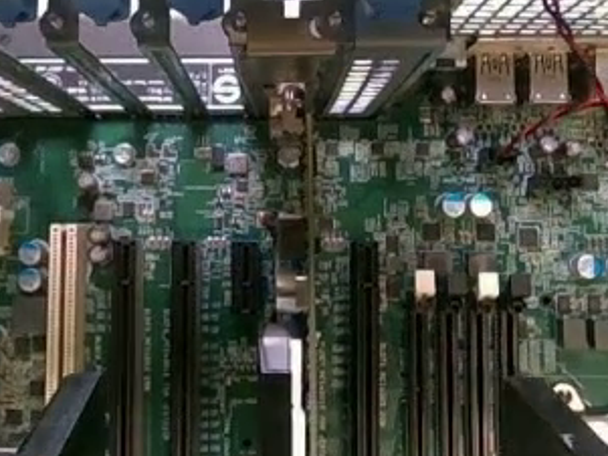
[request] Tell me the distance from the viewpoint to the surface at (604, 204). In centimeters, please.
[reply] 28.4
[request] Compute the norm of the vector from the surface at (604, 204) to the surface at (439, 315). In centimeters, please.
[reply] 7.0
[request] Report the depth value at the surface at (122, 400). In centimeters, please.
[reply] 27.3
[request] How far does the surface at (346, 414) lie from the point of view of this shot? In centimeters, please.
[reply] 28.0
[request] For this image, determine the depth of the surface at (182, 374). In centimeters, please.
[reply] 27.6
[request] Estimate the camera's range to the surface at (439, 315). In centimeters, please.
[reply] 27.8
